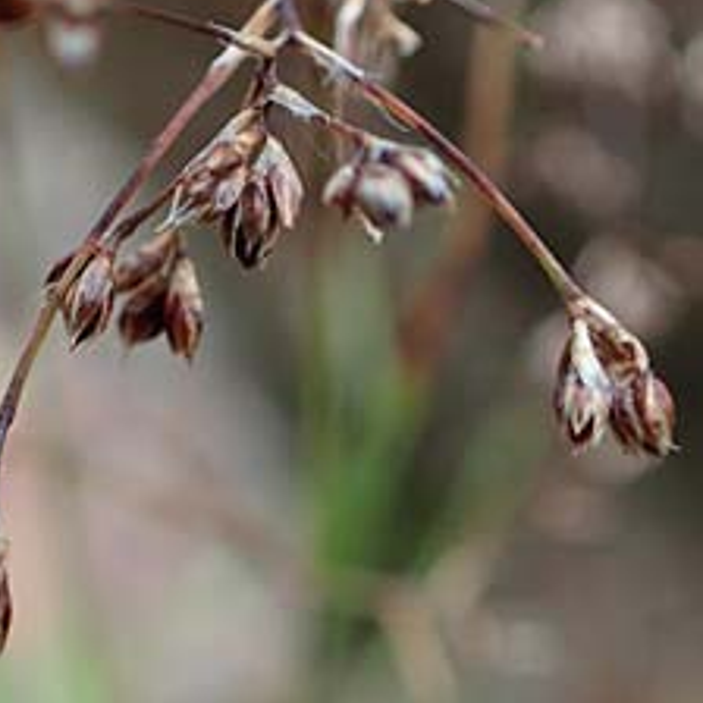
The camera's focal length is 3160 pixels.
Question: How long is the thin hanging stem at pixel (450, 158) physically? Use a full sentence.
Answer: The physical length of the thin hanging stem at pixel (450, 158) comes to roughly 13 mm.

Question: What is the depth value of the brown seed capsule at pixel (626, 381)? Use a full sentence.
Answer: Measured from the camera, the brown seed capsule at pixel (626, 381) is 108 mm away.

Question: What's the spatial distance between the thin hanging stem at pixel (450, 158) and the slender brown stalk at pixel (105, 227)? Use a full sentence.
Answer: Measured in 3D, the distance from the thin hanging stem at pixel (450, 158) to the slender brown stalk at pixel (105, 227) is 14 mm.

